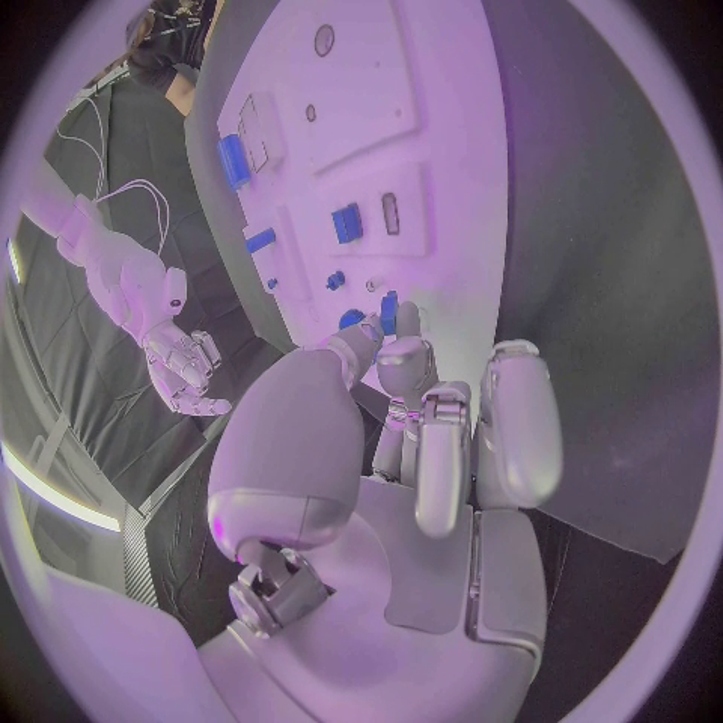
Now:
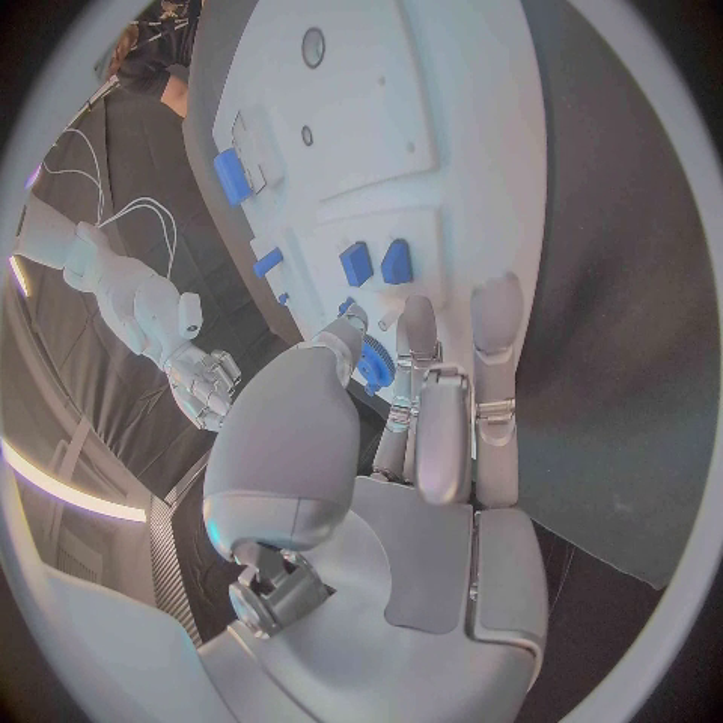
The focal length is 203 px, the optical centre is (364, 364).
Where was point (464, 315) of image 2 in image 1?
[447, 261]
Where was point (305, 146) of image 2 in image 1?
[307, 122]
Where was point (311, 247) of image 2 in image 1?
[303, 223]
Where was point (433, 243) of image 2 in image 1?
[416, 191]
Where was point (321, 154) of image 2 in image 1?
[322, 127]
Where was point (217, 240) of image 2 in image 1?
[207, 242]
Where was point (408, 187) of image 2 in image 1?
[395, 149]
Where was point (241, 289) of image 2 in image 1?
[228, 295]
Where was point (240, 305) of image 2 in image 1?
[225, 310]
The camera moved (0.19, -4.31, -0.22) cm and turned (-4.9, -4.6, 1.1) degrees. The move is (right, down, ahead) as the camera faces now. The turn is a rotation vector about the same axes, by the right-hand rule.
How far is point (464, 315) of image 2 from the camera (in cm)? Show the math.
Same point in image 1: (447, 261)
Lens distortion: too large to triangulate
Depth ≈ 11.7 cm
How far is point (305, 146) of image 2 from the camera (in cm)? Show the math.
Same point in image 1: (307, 122)
Lens distortion: too large to triangulate
Depth ≈ 11.0 cm
